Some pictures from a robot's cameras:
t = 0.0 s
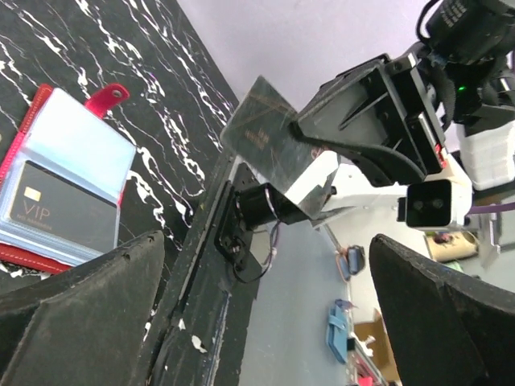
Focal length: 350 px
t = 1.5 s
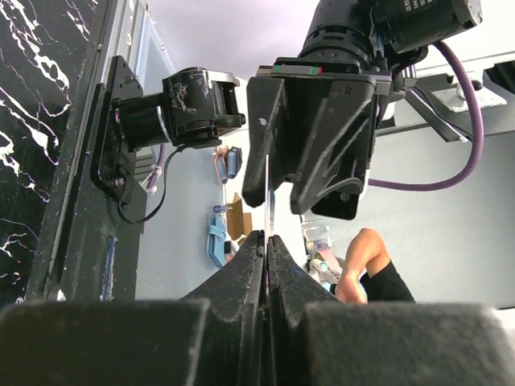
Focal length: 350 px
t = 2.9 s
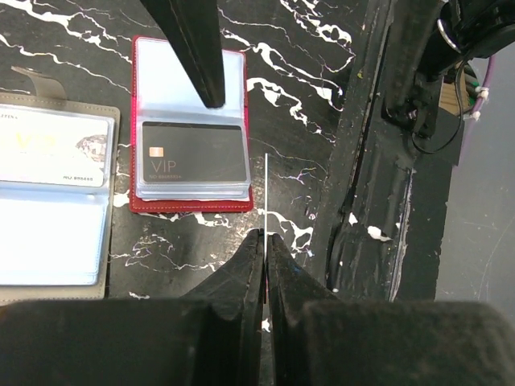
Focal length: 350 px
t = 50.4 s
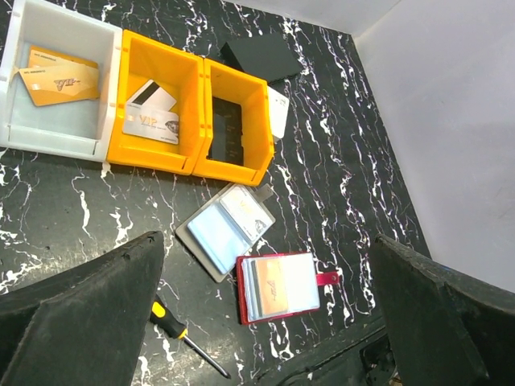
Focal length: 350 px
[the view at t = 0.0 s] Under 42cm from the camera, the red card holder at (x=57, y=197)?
yes
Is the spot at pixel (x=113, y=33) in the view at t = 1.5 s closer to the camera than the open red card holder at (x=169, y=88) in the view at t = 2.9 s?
no
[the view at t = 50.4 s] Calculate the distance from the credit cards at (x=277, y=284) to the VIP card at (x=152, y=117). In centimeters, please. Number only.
33.4
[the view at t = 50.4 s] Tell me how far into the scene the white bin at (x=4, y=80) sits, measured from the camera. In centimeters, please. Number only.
38.9
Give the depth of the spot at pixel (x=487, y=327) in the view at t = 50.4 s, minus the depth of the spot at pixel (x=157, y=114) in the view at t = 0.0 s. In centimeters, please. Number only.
-39.1
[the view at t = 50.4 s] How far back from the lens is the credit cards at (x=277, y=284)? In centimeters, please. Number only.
56.8
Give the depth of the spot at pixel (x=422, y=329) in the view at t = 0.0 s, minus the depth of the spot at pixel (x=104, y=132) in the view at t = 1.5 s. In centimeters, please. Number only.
-30.5
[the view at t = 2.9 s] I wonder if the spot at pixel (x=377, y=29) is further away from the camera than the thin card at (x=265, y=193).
yes
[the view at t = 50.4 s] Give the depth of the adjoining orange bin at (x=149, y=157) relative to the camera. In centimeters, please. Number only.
48.7
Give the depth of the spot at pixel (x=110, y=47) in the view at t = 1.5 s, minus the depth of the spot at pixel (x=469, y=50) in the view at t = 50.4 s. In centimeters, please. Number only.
-30.2
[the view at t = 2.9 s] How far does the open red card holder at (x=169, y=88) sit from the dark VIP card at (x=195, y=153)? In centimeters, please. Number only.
6.0
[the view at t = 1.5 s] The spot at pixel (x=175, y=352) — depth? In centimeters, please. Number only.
3.1
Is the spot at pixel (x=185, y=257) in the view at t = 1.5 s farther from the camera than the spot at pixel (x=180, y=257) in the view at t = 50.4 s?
yes
